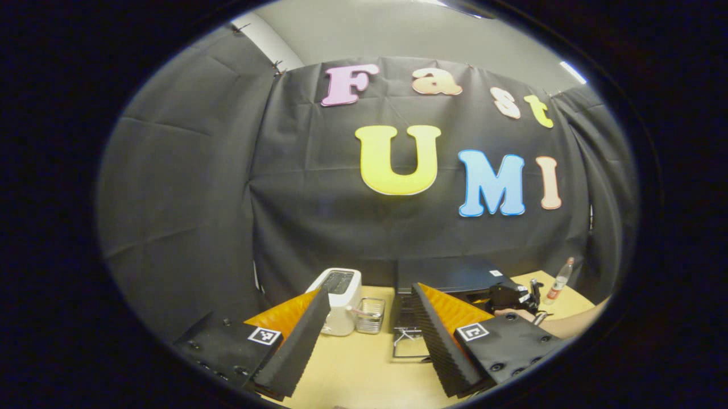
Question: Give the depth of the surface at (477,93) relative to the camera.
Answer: 23.6 inches

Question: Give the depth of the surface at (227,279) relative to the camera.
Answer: 21.2 inches

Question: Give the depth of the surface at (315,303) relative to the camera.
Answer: 4.5 inches

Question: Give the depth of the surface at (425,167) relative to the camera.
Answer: 26.9 inches

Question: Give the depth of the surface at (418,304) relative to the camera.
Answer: 4.6 inches

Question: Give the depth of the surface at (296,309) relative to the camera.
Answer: 4.0 inches

